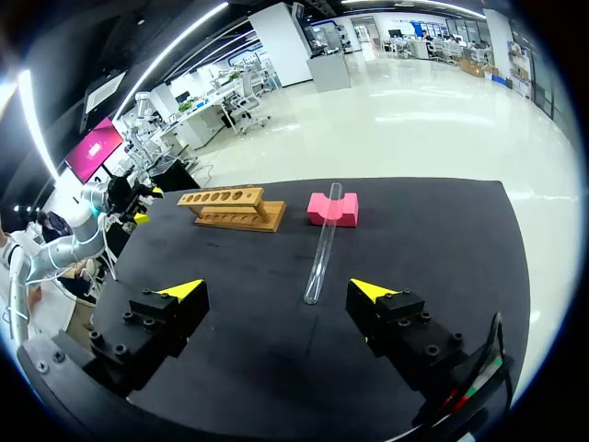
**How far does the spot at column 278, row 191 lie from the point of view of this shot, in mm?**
Maybe 436 millimeters.

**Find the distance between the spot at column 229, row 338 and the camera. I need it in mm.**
Depth: 256 millimeters.

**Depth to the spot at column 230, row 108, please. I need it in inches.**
Roughly 125.2 inches from the viewpoint.

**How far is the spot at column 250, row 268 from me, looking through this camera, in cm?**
I'd estimate 33.2 centimeters.

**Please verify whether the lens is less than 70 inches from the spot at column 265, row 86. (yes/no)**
No

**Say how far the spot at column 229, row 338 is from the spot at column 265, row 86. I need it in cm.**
It's about 568.4 centimeters.

